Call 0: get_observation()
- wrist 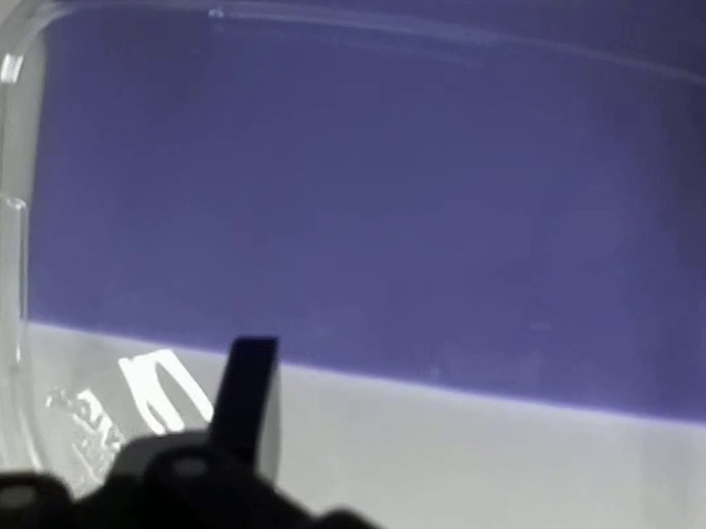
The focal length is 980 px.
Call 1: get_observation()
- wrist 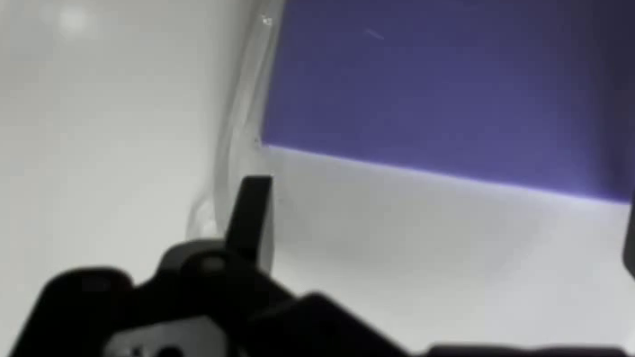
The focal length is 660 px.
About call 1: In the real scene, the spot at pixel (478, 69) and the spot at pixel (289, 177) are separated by 84mm, point to point.
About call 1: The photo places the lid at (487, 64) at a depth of 207mm.
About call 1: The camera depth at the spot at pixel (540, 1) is 199mm.
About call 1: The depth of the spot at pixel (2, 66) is 394mm.
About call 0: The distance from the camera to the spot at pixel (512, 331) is 198mm.
